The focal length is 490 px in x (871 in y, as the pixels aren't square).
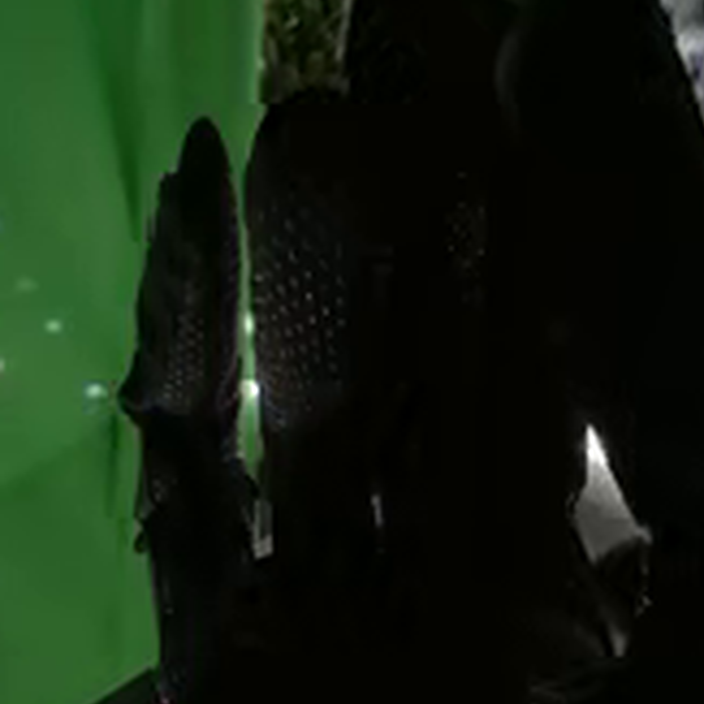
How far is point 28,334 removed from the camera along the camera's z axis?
1.112m

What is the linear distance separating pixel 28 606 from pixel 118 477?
0.825 ft

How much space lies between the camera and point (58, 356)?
3.823 feet

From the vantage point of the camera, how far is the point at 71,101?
3.642ft

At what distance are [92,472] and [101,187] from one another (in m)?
0.408

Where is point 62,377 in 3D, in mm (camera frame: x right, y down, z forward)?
(-692, 34, 1178)

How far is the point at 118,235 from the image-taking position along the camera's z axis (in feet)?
4.018

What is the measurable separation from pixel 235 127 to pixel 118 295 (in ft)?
1.376

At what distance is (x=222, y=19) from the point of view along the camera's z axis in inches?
53.13

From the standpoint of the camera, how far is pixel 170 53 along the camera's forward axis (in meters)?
1.260

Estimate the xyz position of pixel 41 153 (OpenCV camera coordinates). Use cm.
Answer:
(-69.2, -24.9, 108.1)

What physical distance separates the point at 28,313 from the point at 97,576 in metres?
0.433

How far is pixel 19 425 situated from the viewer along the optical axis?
3.701 ft

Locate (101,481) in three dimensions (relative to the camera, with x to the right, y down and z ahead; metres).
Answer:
(-0.648, 0.187, 1.281)

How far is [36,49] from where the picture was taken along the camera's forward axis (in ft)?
3.444

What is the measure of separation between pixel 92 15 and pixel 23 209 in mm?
294

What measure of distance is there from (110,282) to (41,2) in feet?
1.255

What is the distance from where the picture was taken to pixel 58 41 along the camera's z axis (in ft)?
3.536
